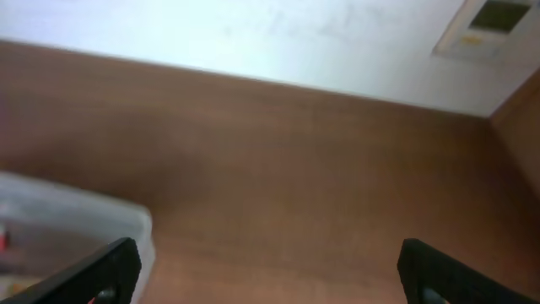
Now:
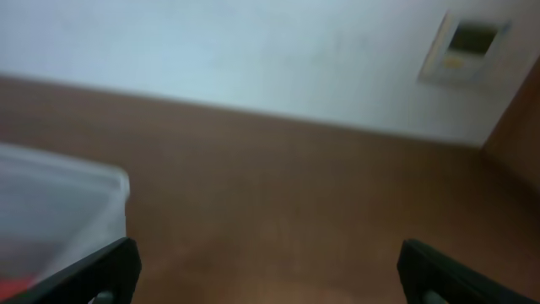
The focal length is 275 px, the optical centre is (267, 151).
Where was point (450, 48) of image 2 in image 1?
[473, 25]
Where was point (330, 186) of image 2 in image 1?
[327, 175]
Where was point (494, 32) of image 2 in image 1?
[525, 8]
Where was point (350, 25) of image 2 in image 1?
out of view
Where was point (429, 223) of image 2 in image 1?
[408, 212]
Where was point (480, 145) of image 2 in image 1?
[487, 115]
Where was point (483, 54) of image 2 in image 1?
[508, 31]
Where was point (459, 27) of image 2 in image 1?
[488, 1]
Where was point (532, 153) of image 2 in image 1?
[533, 134]
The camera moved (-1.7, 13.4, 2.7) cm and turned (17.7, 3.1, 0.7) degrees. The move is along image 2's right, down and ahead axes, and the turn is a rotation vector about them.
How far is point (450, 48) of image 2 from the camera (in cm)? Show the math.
Match in image 1: (473, 25)
Lens distortion: small
With the camera's turn undone = (473, 25) rotated by (-17.7, -3.1, -0.7) degrees = (434, 118)
Disparity in y = 118 − 48 = 70 px
Pixels from centre = 118 − 151 = -33 px
Depth = (focal length × move down − pixels from centre × move ahead) ÷ disparity = (275 × 13.4 − (-33) × 2.7) ÷ 70 = (3685 − (-89.1)) ÷ 70 = 3774.1 ÷ 70 = 53.9 cm
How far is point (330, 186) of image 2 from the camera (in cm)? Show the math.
Match in image 1: (327, 175)
Lens distortion: small
With the camera's turn undone = (327, 175) rotated by (-17.7, -3.1, -0.7) degrees = (316, 264)
Disparity in y = 264 − 186 = 78 px
Pixels from centre = 264 − 151 = 113 px
Depth = (focal length × move down − pixels from centre × move ahead) ÷ disparity = (275 × 13.4 − 113 × 2.7) ÷ 78 = (3685 − 305.1) ÷ 78 = 3379.9 ÷ 78 = 43.3 cm
